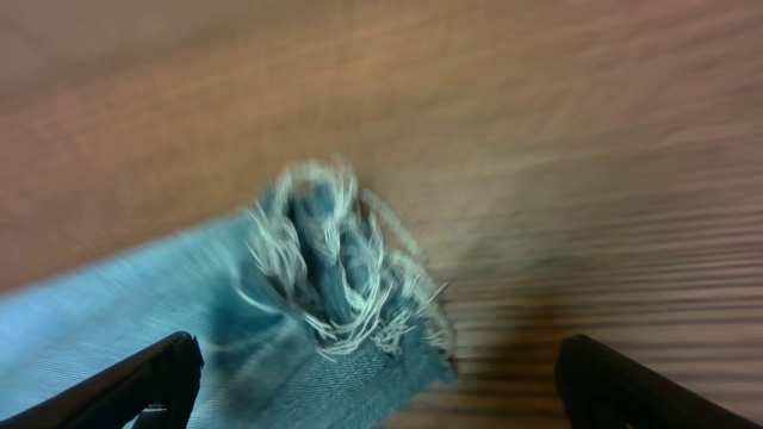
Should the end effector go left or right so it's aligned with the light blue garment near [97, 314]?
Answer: The answer is left.
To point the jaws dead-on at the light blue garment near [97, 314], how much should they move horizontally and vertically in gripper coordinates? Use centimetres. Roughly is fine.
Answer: You'd move 12 cm to the left and 3 cm down.
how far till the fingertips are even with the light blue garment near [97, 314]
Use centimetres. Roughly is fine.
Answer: Approximately 5 cm.
